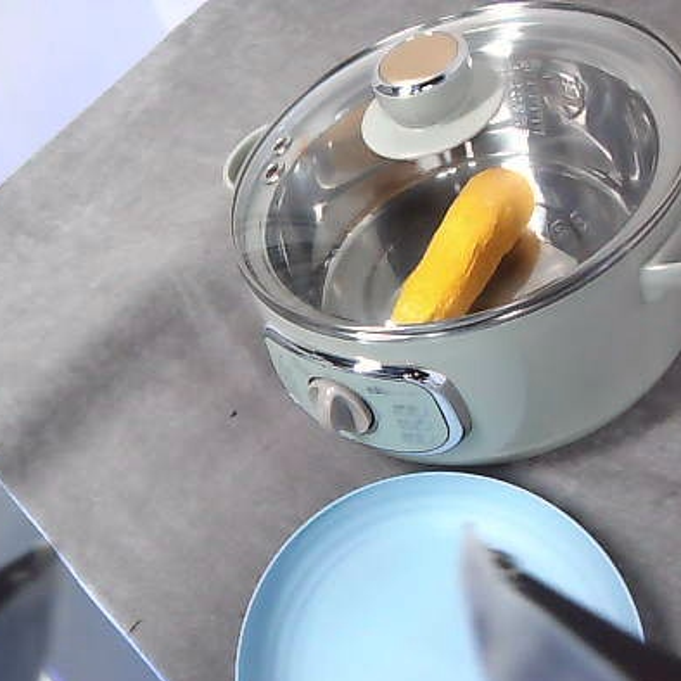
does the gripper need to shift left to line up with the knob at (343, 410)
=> No
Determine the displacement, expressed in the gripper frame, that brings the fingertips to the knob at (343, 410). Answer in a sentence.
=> You'd move 0.041 meters to the right, 0.073 meters down and 0.261 meters forward.
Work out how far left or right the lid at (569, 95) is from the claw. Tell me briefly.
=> 0.170 meters to the right, roughly.
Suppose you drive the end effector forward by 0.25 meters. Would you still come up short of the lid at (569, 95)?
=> Yes
